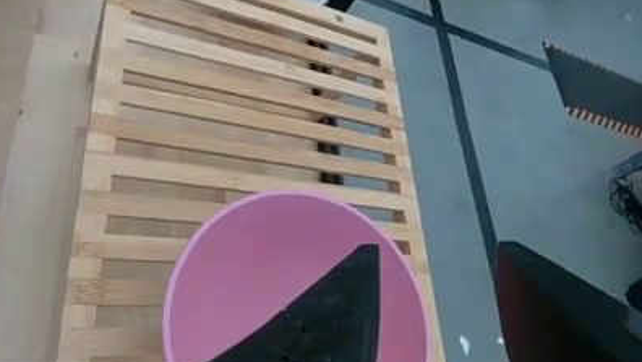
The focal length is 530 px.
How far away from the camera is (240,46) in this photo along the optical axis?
53.7cm

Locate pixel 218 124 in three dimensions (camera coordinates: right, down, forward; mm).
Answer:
(-73, -41, 390)

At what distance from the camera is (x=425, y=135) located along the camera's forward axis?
1.997 metres

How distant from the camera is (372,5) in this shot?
7.230ft

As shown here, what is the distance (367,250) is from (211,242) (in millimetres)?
192

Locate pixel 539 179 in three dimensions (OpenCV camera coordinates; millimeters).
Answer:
(965, -7, 2217)

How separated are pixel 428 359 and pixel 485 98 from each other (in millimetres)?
2168

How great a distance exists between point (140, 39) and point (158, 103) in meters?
0.052

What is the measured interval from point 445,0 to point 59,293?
2.401 m

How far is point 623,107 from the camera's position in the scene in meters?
2.881

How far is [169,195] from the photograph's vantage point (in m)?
0.355

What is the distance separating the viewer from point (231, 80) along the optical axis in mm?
411

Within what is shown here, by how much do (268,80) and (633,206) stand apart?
2532 millimetres

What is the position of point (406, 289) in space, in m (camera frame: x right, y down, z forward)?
(0.052, 0.065, 0.311)

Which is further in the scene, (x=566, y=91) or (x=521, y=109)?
(x=566, y=91)

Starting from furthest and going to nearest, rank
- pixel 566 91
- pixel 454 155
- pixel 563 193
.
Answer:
pixel 566 91 > pixel 563 193 > pixel 454 155

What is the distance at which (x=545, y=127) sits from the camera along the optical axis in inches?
95.01

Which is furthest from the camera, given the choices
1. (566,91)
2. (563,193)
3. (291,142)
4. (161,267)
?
(566,91)

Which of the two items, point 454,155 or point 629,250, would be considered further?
point 629,250

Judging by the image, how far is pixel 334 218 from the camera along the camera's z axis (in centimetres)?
31.3

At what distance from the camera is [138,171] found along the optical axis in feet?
1.137

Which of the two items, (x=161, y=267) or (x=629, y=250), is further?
(x=629, y=250)

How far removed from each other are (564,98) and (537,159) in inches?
22.81
